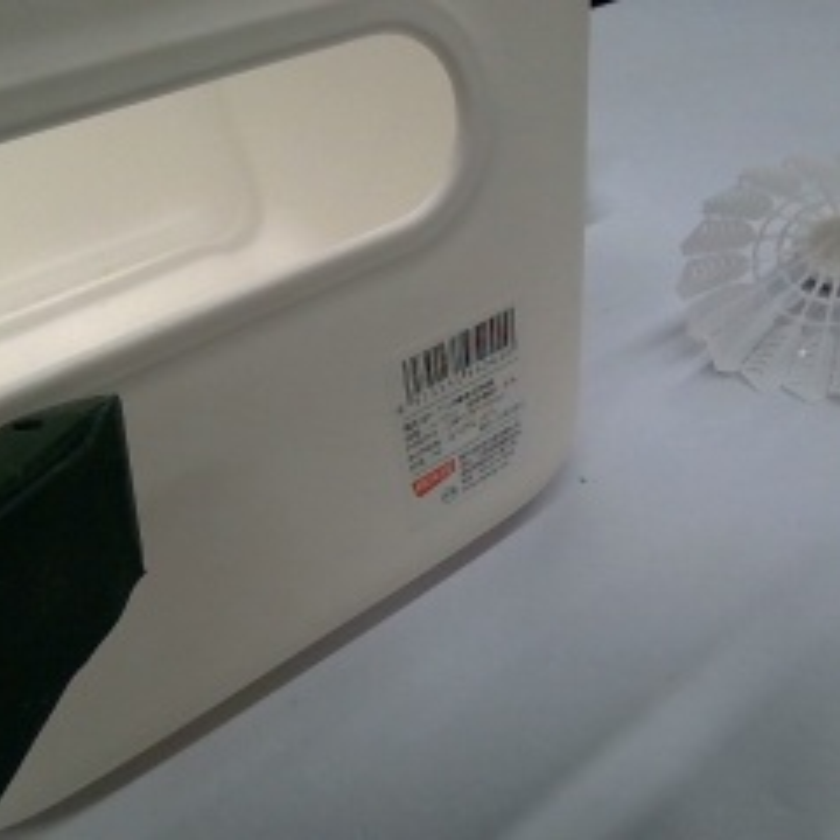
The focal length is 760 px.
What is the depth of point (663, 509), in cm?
17.9
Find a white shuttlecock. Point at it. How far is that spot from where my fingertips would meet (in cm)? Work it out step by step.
Where the fingertips would meet: at (518, 433), depth ≈ 11.2 cm
White shuttlecock: at (820, 271), depth ≈ 19.7 cm
Ahead = object depth - fingertip depth = 19.7 - 11.2 = 8.5 cm
Right of the fingertips ≈ 8.6 cm
Down from the fingertips ≈ -4.1 cm
Distance = √(ahead² + right² + down²) = √(8.5² + 8.6² + (-4.1)²) = 12.8 cm
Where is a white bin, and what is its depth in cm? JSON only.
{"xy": [211, 208], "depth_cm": 32.3}
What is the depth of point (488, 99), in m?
0.114
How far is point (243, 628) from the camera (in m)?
0.135
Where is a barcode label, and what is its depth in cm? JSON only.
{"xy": [449, 362], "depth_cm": 13.5}
